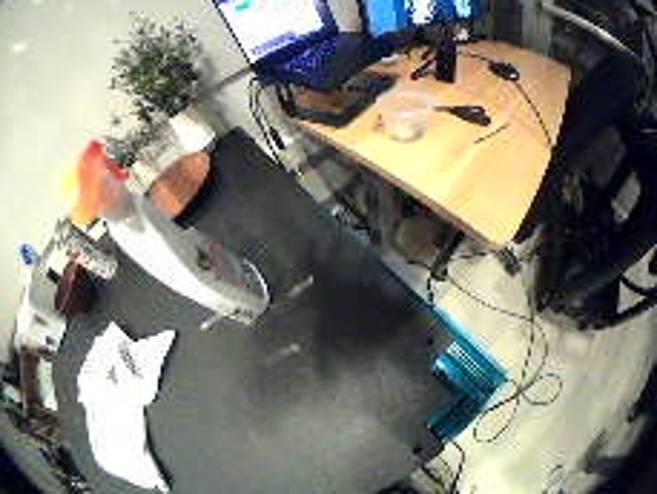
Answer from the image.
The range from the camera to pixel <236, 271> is 10.1 inches.
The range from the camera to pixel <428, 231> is 45.9 inches.
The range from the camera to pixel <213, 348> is 11.4 inches.
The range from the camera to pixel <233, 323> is 11.9 inches.
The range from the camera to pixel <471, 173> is 13.4 inches.
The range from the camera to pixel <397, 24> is 21.2 inches.
